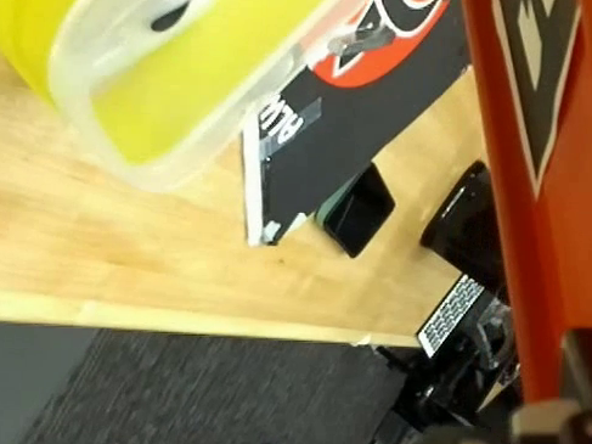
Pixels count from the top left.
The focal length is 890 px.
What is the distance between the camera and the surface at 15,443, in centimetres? I'd estimate 262.0cm.
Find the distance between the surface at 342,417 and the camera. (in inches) Estimated at 198.4in.
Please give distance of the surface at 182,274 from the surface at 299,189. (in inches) Around 4.1in, point to point.
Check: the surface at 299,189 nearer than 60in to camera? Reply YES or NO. YES.
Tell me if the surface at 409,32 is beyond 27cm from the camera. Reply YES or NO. YES.
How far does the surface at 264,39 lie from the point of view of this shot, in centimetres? It's 40.9cm away.
